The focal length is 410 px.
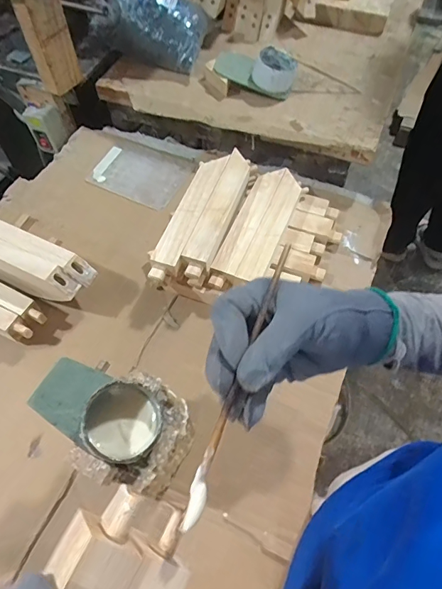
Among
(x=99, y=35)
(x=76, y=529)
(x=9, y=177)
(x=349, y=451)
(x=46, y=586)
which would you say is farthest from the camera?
(x=9, y=177)

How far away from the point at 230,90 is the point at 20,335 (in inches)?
25.41

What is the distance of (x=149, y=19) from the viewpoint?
0.89 meters

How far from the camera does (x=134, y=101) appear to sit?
2.976ft

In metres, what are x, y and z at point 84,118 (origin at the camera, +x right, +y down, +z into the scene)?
(-0.339, -0.436, 1.016)

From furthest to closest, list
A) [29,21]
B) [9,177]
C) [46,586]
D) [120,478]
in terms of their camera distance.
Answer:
1. [9,177]
2. [29,21]
3. [120,478]
4. [46,586]

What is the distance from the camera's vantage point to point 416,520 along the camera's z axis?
0.772 ft

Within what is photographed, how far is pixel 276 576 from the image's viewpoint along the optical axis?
1.685 ft

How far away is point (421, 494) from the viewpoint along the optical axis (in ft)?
0.80

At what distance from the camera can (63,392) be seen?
1.501 ft

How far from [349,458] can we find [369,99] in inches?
38.94

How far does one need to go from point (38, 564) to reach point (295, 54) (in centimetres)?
110.3

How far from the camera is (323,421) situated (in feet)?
1.99

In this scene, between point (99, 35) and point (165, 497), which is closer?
point (165, 497)

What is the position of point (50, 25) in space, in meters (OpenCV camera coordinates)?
(-0.331, -0.525, 0.799)

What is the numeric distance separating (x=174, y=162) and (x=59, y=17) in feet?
1.14

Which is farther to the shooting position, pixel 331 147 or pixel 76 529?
pixel 331 147

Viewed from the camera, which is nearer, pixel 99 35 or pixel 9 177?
pixel 99 35

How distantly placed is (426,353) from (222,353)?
0.541ft

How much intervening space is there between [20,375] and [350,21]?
3.743ft

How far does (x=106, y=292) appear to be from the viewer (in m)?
0.73

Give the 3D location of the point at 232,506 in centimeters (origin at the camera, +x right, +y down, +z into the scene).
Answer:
(1.5, 28.3, 54.8)

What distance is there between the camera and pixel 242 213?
748mm
